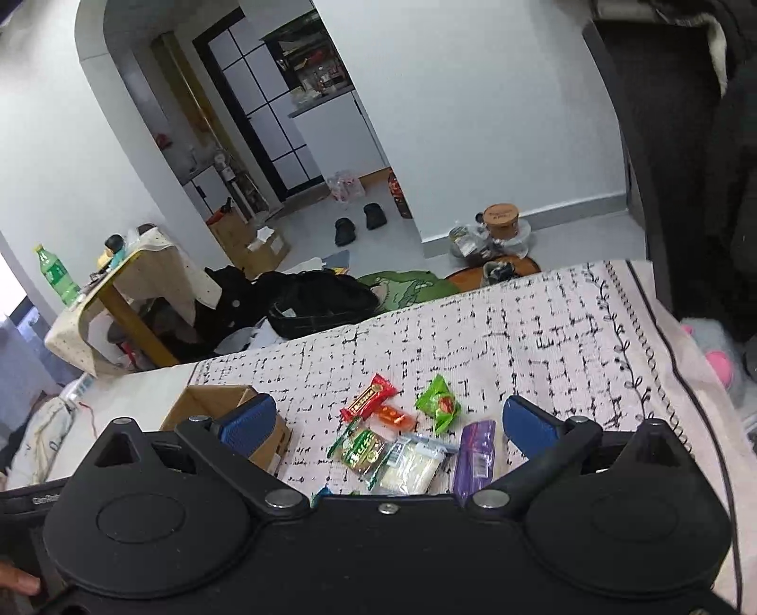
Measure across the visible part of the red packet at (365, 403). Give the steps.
Real span ≈ 7.1 cm
Endpoints: (347, 422), (388, 381)
Span in the image = √((388 - 347)² + (422 - 381)²) = 58 px
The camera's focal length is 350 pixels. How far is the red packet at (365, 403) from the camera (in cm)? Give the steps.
Depth = focal length × real span / span in the image = 350 × 7.1 / 58 = 42.8 cm
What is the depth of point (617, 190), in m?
1.191
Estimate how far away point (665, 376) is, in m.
0.260
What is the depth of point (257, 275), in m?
2.015
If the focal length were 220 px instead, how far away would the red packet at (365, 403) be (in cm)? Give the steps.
Depth = focal length × real span / span in the image = 220 × 7.1 / 58 = 26.9 cm
